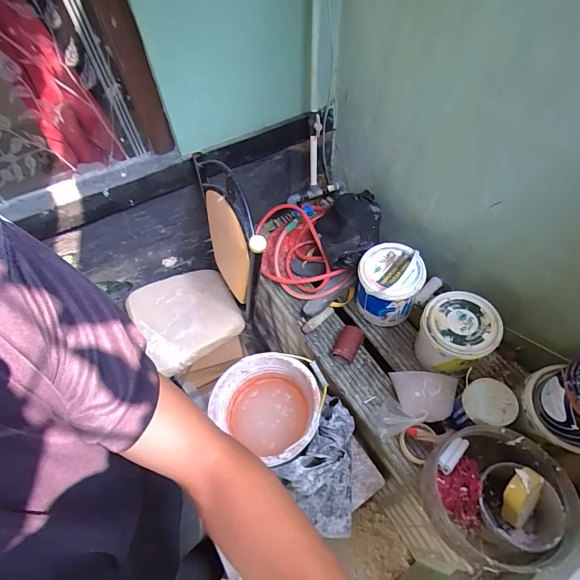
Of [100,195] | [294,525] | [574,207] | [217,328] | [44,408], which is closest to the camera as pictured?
[44,408]

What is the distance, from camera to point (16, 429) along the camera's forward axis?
0.641 ft

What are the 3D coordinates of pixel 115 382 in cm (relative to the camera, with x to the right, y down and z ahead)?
(-12.9, 6.8, 25.1)

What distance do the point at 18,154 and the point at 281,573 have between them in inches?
38.67

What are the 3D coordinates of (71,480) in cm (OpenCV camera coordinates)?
(-16.1, 14.0, 25.0)

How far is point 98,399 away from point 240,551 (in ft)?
0.52

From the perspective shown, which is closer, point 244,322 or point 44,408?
point 44,408

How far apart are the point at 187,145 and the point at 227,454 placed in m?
1.23

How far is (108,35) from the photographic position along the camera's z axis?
71.9cm

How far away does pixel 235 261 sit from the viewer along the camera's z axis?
1202 millimetres

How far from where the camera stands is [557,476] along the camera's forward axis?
0.65 meters

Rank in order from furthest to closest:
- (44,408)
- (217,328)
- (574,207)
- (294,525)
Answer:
(217,328) > (574,207) > (294,525) > (44,408)

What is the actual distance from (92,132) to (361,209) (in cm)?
79.6

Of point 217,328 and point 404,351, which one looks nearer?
point 404,351

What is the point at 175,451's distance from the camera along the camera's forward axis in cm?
27.9

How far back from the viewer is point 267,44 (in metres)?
0.77

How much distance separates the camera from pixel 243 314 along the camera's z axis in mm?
1158

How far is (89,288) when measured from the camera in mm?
251

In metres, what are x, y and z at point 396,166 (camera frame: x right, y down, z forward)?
(0.338, -0.394, 1.083)

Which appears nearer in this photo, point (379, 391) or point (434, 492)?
point (434, 492)

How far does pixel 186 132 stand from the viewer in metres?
1.22

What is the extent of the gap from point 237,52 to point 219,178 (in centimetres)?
33.8

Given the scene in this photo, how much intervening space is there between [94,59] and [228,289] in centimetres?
72.7
